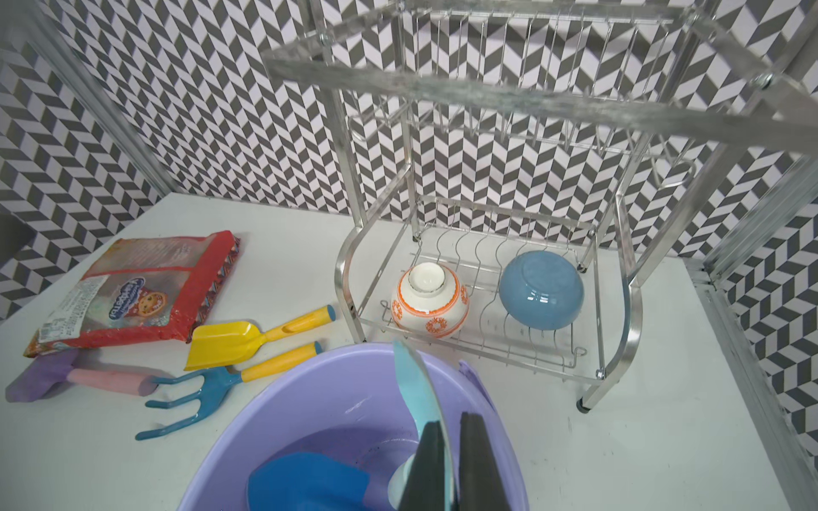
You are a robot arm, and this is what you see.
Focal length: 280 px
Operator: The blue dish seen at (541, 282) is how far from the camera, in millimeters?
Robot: Looks like 368mm.
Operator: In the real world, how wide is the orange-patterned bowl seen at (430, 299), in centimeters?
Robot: My estimate is 9.8cm.
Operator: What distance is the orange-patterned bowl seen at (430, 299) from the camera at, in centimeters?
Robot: 35.2cm, roughly.
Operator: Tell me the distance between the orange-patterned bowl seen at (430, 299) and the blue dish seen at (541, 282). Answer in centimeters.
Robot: Looks like 14.4cm.
